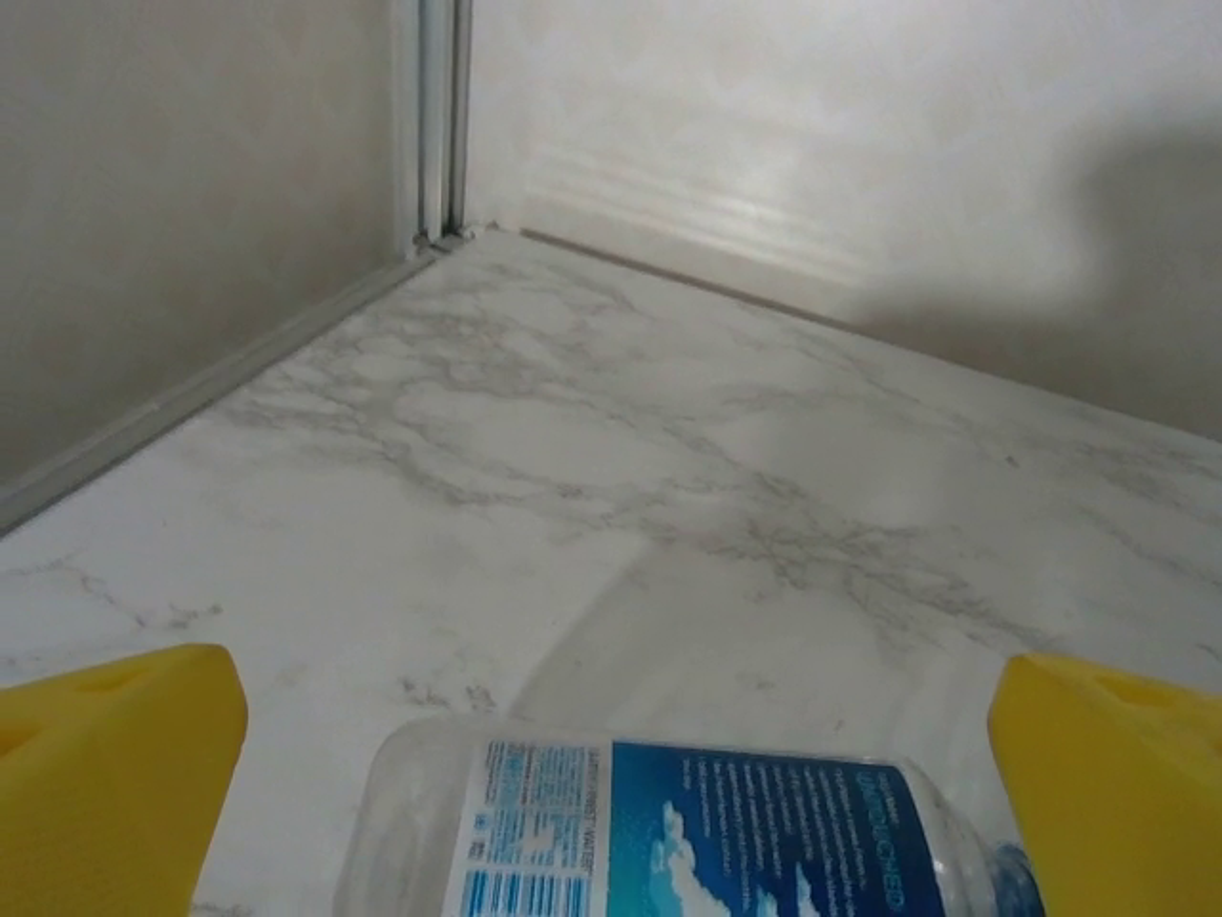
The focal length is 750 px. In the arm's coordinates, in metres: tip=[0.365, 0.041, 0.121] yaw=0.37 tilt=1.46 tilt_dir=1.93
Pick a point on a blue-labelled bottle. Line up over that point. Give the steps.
Blue-labelled bottle: at (669, 841)
Where the gripper would land: (561, 894)
Gap right in the picture ≈ 0.019 m
Gap up in the picture ≈ 0.011 m
Picture right, in the arm's axes = (cos(yaw), sin(yaw)) = (cos(0.37), sin(0.37)) = (0.932, 0.362)
Picture up, in the arm's axes = (-sin(yaw), cos(yaw)) = (-0.362, 0.932)
Move = gap right × picture right + gap up × picture up = 0.019 × (0.932, 0.362) + 0.011 × (-0.362, 0.932) = (0.014, 0.017) m
Target = tip + move = (0.365, 0.041) + (0.014, 0.017) = (0.379, 0.058) m
Distance to move = √(0.014² + 0.017²) = 0.022 m
Lined up already (within 0.02 m)? 0.022 ≥ 0.02, so no
